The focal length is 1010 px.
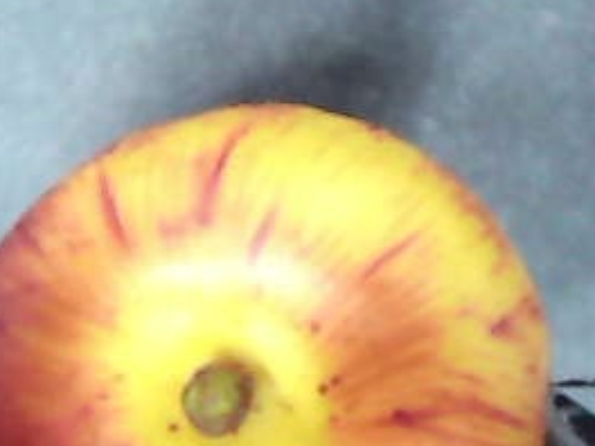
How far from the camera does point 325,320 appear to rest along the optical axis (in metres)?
0.107

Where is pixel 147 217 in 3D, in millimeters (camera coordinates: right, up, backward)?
(-16, 1, -111)

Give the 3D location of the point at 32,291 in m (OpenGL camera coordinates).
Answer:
(-0.030, -0.008, -0.112)

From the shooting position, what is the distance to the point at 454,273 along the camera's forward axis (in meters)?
0.111

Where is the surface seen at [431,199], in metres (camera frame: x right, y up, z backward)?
(0.015, 0.003, -0.114)

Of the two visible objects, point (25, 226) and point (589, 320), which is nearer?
point (25, 226)

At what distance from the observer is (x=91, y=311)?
10.9 centimetres

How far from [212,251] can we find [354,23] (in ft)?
0.237

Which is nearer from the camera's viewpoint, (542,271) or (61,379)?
(61,379)

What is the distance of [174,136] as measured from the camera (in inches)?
4.61

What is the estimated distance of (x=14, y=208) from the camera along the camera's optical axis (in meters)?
0.169

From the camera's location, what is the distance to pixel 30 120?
167 mm

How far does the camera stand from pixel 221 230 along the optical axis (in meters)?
0.109

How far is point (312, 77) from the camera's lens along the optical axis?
169 mm

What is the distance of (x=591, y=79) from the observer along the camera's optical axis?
0.561 feet

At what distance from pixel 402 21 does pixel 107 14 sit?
0.049 m

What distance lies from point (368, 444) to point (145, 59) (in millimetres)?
84

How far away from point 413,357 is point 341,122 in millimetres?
30

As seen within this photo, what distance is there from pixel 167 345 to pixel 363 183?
1.09 inches

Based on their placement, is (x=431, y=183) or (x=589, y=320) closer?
(x=431, y=183)
